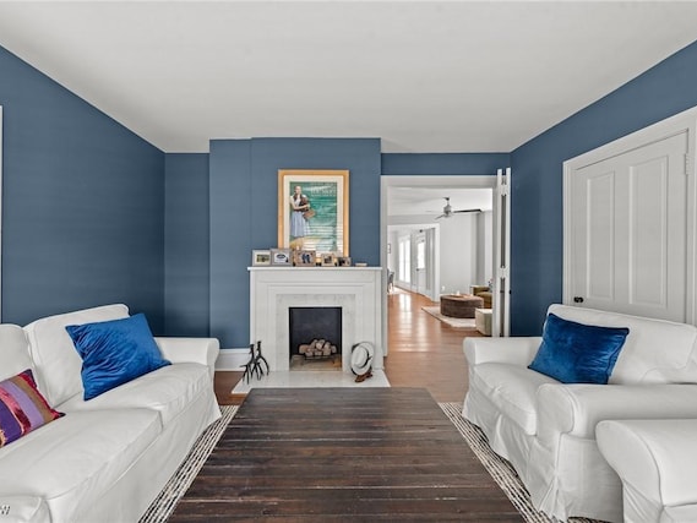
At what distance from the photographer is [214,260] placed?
4081 millimetres

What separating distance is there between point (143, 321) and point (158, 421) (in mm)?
930

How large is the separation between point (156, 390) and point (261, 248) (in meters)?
2.19

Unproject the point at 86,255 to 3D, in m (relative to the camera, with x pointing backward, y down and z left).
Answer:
(-2.89, -0.05, 2.21)

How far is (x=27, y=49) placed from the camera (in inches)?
84.9

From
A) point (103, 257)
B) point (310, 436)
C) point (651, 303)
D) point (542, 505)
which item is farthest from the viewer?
point (103, 257)

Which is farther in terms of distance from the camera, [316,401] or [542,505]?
[316,401]

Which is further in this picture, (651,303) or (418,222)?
(418,222)

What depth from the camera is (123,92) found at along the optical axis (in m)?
2.78

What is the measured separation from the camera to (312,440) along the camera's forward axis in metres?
2.11

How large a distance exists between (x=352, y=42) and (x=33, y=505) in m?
2.57

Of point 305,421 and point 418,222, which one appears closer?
point 305,421

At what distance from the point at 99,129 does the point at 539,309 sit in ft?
15.4

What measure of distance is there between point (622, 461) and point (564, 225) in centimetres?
257

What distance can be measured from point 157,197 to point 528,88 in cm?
406

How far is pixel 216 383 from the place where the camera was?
11.9ft

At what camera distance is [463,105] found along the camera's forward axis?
10.3ft

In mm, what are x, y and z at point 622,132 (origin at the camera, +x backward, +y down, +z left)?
(-2796, -979, -2081)

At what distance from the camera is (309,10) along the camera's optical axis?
1873 millimetres

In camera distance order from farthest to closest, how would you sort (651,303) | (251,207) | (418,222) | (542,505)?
(418,222) > (251,207) > (651,303) > (542,505)

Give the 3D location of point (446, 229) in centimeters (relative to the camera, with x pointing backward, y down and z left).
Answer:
(-1040, -92, -281)

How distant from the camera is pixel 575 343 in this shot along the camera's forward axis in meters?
2.24

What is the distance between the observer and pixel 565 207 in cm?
346
